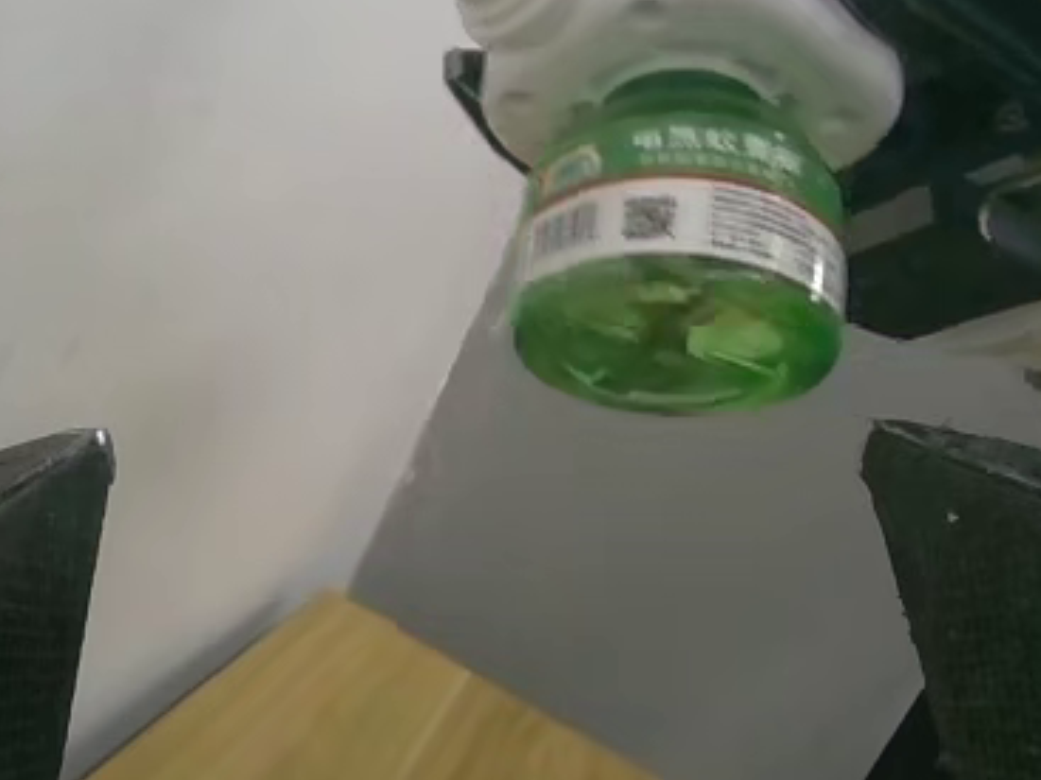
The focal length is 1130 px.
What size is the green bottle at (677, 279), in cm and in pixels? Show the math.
Actual size: about 4.5 cm
Endpoints: (677, 72), (677, 412)
Size in pixels = 412 - 72 = 340 px
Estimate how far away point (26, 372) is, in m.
0.318
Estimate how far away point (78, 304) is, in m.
0.324
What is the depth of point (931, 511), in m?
0.093
